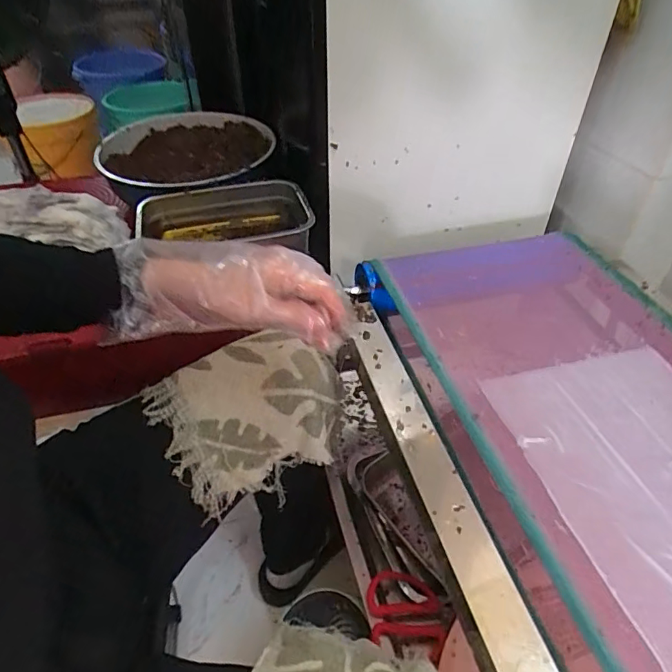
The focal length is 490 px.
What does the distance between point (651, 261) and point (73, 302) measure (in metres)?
0.814

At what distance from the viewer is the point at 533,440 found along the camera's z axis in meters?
0.428

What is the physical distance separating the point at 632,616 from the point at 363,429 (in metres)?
0.431

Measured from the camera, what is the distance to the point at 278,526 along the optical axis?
0.777m

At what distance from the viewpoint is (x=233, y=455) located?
0.506 metres

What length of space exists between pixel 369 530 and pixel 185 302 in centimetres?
39.0

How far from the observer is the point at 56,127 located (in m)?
1.411

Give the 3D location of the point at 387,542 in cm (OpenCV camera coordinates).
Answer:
(6.4, 25.3, 59.8)

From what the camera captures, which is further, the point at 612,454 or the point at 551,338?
the point at 551,338

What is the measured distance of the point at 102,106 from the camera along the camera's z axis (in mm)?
1483

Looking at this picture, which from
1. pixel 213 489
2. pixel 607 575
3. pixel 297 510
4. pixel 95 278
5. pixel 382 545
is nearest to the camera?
pixel 607 575

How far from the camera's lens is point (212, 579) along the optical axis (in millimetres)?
827

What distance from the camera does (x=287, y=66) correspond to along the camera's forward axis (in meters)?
0.571

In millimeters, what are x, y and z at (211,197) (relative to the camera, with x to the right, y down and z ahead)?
(-166, -185, 649)

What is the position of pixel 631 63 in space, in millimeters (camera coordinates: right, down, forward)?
(384, -355, 635)

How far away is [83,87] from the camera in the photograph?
5.045ft

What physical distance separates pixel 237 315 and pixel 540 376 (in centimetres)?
30.0

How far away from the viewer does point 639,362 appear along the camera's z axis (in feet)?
1.595

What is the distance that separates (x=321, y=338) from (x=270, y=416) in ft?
0.511

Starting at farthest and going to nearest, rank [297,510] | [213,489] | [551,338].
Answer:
[297,510]
[551,338]
[213,489]

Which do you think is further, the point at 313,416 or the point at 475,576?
the point at 313,416

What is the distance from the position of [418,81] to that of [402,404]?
0.367m

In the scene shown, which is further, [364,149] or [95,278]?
[364,149]
